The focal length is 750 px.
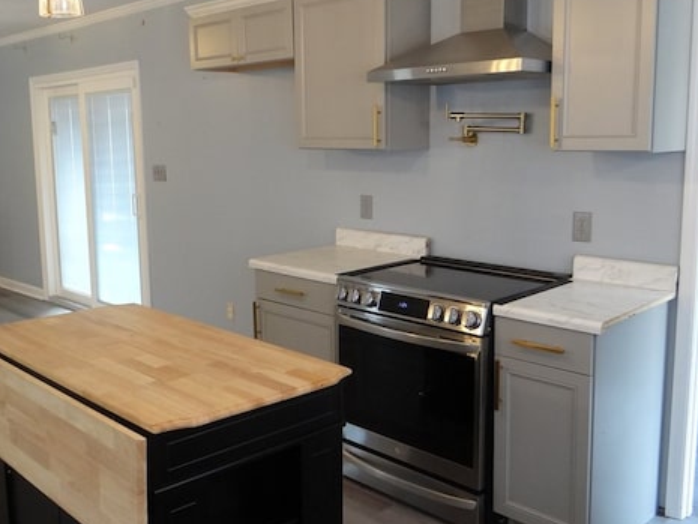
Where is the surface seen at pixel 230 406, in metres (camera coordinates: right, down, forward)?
(-0.27, 0.33, 1.72)

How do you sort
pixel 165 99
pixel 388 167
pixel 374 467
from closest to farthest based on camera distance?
1. pixel 374 467
2. pixel 388 167
3. pixel 165 99

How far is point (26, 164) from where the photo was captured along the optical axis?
22.9 feet

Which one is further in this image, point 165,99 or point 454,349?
point 165,99

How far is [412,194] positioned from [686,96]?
138cm

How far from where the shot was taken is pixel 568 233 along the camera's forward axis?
3.29 metres

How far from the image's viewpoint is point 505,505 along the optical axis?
9.69 ft

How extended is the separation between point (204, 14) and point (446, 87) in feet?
5.07

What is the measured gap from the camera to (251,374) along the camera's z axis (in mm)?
1935

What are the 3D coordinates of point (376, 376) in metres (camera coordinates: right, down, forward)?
(0.11, 0.49, 3.26)

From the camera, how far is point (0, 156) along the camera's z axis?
24.1ft

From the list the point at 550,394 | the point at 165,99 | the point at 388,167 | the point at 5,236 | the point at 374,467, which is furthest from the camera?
the point at 5,236

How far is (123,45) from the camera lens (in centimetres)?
550

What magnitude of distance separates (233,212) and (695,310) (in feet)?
9.45

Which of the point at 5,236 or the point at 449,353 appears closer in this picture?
the point at 449,353

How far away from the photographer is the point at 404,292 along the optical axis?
3090 mm

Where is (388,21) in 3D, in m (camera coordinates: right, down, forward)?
(0.18, -1.09, 3.38)

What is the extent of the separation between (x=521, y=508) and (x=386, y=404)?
2.22 feet

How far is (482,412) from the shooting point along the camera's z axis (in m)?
2.91

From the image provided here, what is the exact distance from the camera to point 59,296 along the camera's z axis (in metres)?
7.02

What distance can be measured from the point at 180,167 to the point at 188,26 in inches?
38.4

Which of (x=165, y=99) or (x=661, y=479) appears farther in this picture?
(x=165, y=99)

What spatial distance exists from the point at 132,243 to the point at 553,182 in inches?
148
